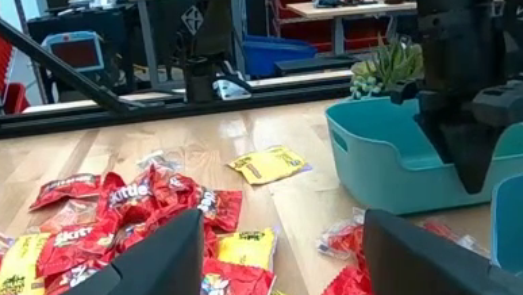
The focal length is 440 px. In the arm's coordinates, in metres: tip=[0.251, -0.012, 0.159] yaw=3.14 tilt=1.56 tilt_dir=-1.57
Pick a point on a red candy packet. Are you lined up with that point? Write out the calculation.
Red candy packet: pixel (237, 286)
Spot straight below the gripper: below the picture
Gap right in the picture ≈ -0.030 m
Gap up in the picture ≈ 0.155 m
Picture right, in the arm's axes = (cos(yaw), sin(yaw)) = (cos(3.14), sin(3.14)) = (-1.000, 0.002)
Picture up, in the arm's axes = (-sin(yaw), cos(yaw)) = (-0.002, -1.000)
Move = gap right × picture right + gap up × picture up = -0.030 × (-1.000, 0.002) + 0.155 × (-0.002, -1.000) = (0.030, -0.155) m
Target = tip + move = (0.251, -0.012) + (0.030, -0.155) = (0.281, -0.167) m
Length of the move = √(0.030² + (-0.155)²) = 0.158 m
Lined up (within 0.02 m)? 0.158 ≥ 0.02, so no
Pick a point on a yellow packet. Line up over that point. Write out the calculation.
Yellow packet: pixel (273, 164)
Spot straight below the gripper: below the picture
Gap right in the picture ≈ 0.008 m
Gap up in the picture ≈ 0.395 m
Picture right, in the arm's axes = (cos(yaw), sin(yaw)) = (cos(3.14), sin(3.14)) = (-1.000, 0.002)
Picture up, in the arm's axes = (-sin(yaw), cos(yaw)) = (-0.002, -1.000)
Move = gap right × picture right + gap up × picture up = 0.008 × (-1.000, 0.002) + 0.395 × (-0.002, -1.000) = (-0.009, -0.395) m
Target = tip + move = (0.251, -0.012) + (-0.009, -0.395) = (0.242, -0.407) m
Length of the move = √((-0.009)² + (-0.395)²) = 0.395 m
Lined up already (within 0.02 m)? 0.395 ≥ 0.02, so no
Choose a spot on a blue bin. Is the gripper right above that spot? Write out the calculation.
Blue bin: pixel (396, 176)
Spot straight below the gripper: below the picture
Gap right in the picture ≈ 0.112 m
Gap up in the picture ≈ 0.254 m
Picture right, in the arm's axes = (cos(yaw), sin(yaw)) = (cos(3.14), sin(3.14)) = (-1.000, 0.002)
Picture up, in the arm's axes = (-sin(yaw), cos(yaw)) = (-0.002, -1.000)
Move = gap right × picture right + gap up × picture up = 0.112 × (-1.000, 0.002) + 0.254 × (-0.002, -1.000) = (-0.113, -0.254) m
Target = tip + move = (0.251, -0.012) + (-0.113, -0.254) = (0.138, -0.266) m
Length of the move = √((-0.113)² + (-0.254)²) = 0.278 m
Lined up (within 0.02 m)? 0.278 ≥ 0.02, so no
